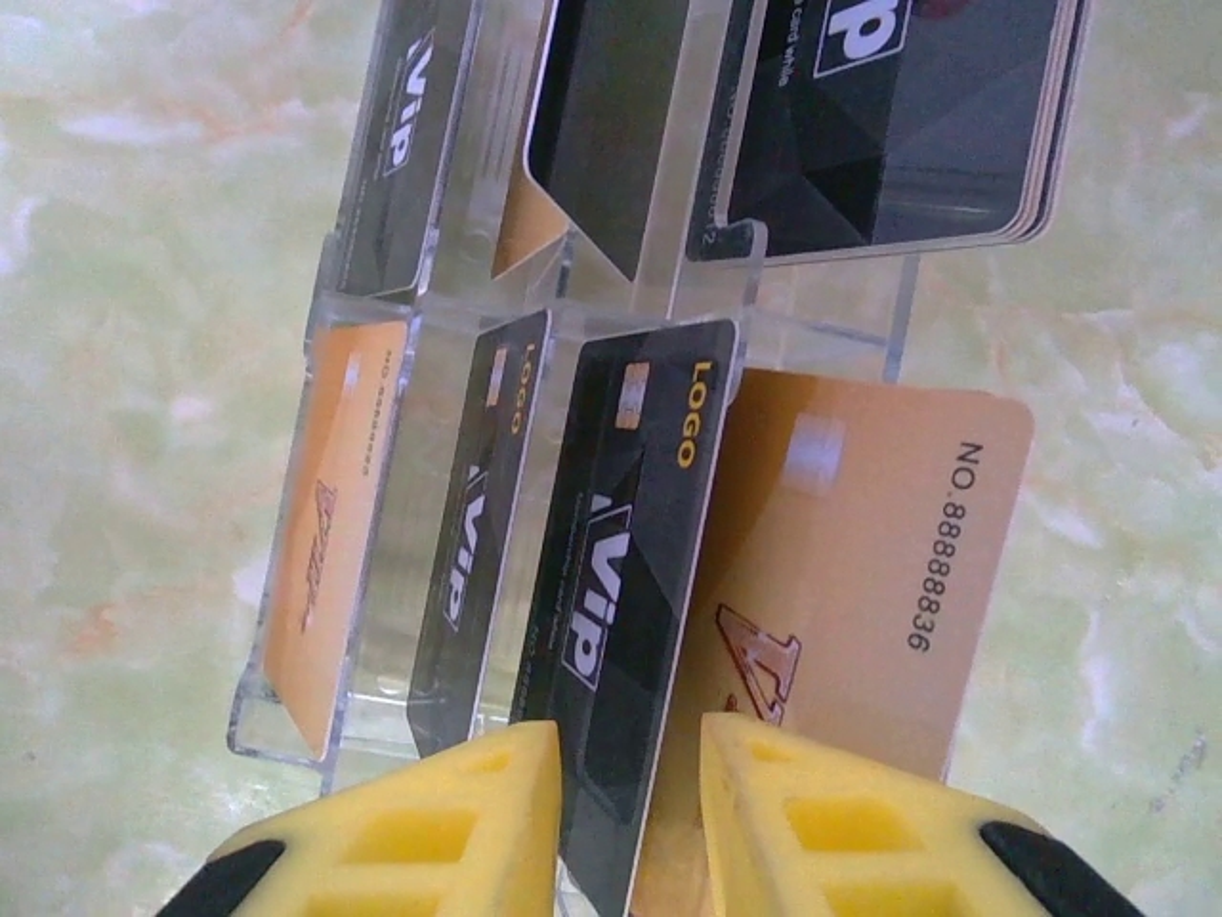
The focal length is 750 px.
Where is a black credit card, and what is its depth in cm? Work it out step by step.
Pixel: (652, 392)
Opposite edges: (561, 854), (662, 328)
Size in the image = sqrt((662 - 561)**2 + (854 - 328)**2) = 536 px
True size ~ 8.6 cm
Distance from the camera = focal length * true size / size in the image = 750 * 8.6 / 536 = 12.0 cm
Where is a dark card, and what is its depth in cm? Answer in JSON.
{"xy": [417, 75], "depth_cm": 16.2}
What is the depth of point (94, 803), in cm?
18.1
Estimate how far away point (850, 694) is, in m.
0.092
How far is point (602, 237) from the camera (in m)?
0.128
